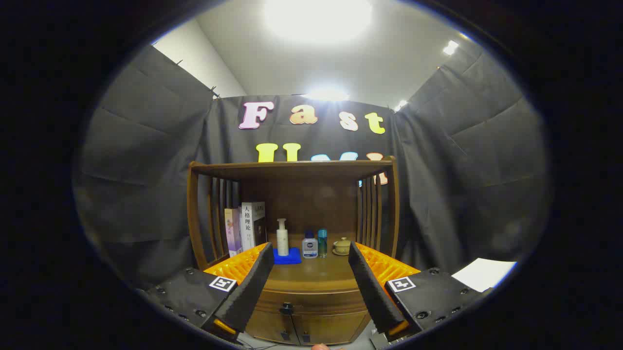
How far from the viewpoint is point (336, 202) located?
2.225 feet

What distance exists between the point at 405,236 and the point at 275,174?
1.047 metres

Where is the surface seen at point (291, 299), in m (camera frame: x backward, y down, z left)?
(-0.295, 0.349, 0.061)

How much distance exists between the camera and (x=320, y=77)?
228.8 centimetres

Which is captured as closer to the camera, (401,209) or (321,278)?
(321,278)

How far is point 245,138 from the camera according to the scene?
1101mm

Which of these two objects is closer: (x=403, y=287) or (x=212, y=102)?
(x=403, y=287)

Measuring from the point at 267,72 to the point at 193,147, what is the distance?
93.00 inches

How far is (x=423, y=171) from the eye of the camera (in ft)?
3.157

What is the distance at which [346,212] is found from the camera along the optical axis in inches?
26.47

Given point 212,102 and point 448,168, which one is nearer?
point 448,168

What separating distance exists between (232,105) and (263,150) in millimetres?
667

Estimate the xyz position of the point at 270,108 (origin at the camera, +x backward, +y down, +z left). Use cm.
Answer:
(-122.6, -73.5, 39.3)

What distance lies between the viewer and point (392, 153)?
4.172ft

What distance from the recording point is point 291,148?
44.81 inches

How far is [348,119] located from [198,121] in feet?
4.288

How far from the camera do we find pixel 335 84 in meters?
2.452

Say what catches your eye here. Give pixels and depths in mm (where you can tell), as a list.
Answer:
- top shelf [292,168]
- saucer [338,253]: 570 mm
- blue cloth [288,259]: 506 mm
